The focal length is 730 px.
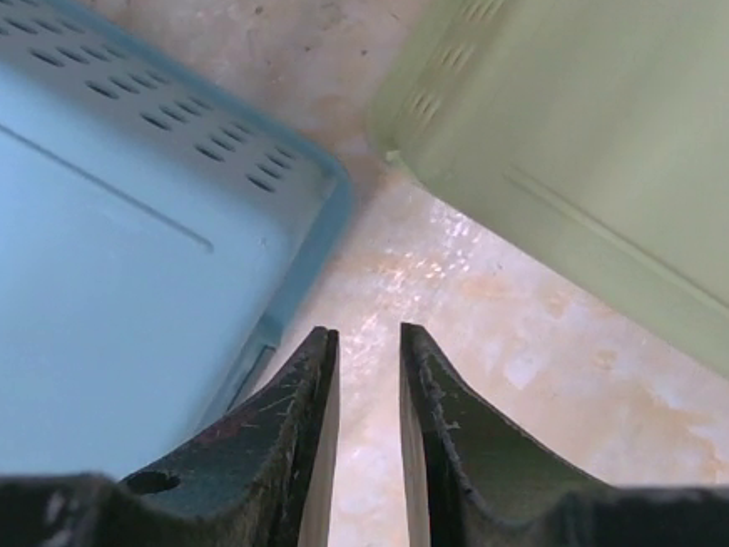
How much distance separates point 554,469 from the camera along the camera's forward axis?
78 millimetres

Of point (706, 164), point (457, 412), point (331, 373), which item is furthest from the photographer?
point (706, 164)

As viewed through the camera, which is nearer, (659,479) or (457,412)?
(457,412)

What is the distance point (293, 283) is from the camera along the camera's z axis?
25.3cm

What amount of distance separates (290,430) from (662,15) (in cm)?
11.8

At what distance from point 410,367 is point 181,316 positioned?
7.0cm

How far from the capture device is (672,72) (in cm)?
15.1

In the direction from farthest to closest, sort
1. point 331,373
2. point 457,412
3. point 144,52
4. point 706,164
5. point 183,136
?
point 144,52
point 183,136
point 706,164
point 331,373
point 457,412

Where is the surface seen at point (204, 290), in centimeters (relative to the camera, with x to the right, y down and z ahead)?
(-3.7, 0.4, 16.7)

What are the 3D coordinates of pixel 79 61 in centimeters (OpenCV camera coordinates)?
(-7.4, -5.5, 18.7)

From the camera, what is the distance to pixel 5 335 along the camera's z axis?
6.69 inches

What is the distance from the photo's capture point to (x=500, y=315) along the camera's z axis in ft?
0.844

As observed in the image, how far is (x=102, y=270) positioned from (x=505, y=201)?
0.092 meters

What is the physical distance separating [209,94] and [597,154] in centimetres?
13.2

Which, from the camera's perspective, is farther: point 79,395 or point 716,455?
point 716,455

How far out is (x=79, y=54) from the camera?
0.628 ft

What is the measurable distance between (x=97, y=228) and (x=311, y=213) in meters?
0.053

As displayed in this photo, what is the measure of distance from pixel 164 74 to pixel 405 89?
7.7cm

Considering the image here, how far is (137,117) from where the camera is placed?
0.173 m

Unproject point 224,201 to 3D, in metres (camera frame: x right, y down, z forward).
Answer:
(-0.031, -0.016, 0.164)

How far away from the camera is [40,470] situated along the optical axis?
0.588 ft

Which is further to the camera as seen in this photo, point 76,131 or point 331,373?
point 76,131

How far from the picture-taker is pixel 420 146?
15.9 cm
